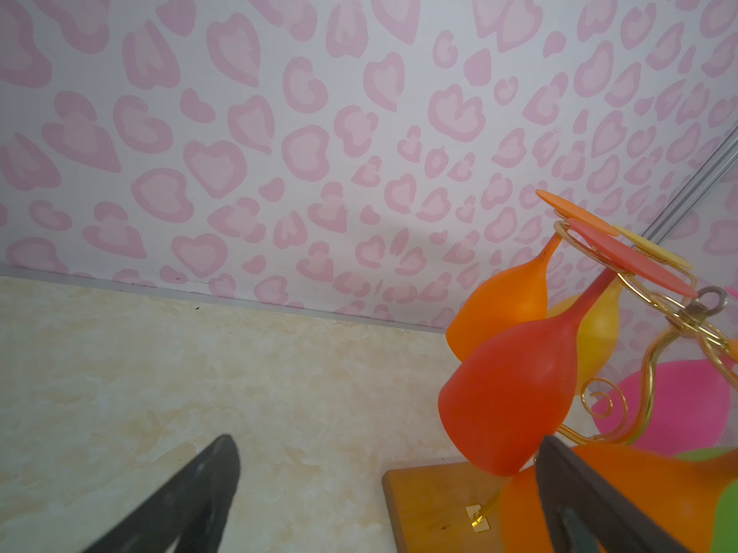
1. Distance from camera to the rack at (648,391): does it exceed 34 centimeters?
no
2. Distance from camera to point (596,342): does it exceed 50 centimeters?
no
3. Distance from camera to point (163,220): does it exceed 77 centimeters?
no
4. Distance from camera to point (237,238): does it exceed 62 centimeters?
no
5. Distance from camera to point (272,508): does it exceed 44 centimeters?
no
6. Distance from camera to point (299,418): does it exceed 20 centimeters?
yes
